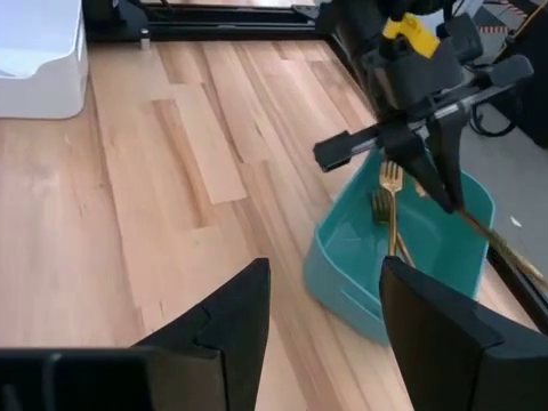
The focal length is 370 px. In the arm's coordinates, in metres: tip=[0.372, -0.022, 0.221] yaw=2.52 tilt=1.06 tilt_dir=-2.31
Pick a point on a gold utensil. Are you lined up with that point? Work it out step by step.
Gold utensil: at (379, 199)
Spot straight below the gripper: below the picture
Error right in the picture ≈ 0.133 m
Error up in the picture ≈ 0.226 m
Picture right, in the arm's axes = (cos(yaw), sin(yaw)) = (cos(2.52), sin(2.52)) = (-0.813, 0.582)
Picture up, in the arm's axes = (-sin(yaw), cos(yaw)) = (-0.582, -0.813)
Move = error right * picture right + error up * picture up = 0.133 * (-0.813, 0.582) + 0.226 * (-0.582, -0.813) = (-0.240, -0.106) m
Goal = tip + move = (0.372, -0.022) + (-0.240, -0.106) = (0.132, -0.128) m
Distance to move = sqrt((-0.240)^2 + (-0.106)^2) = 0.262 m
Lined up (within 0.02 m)? 0.262 >= 0.02, so no
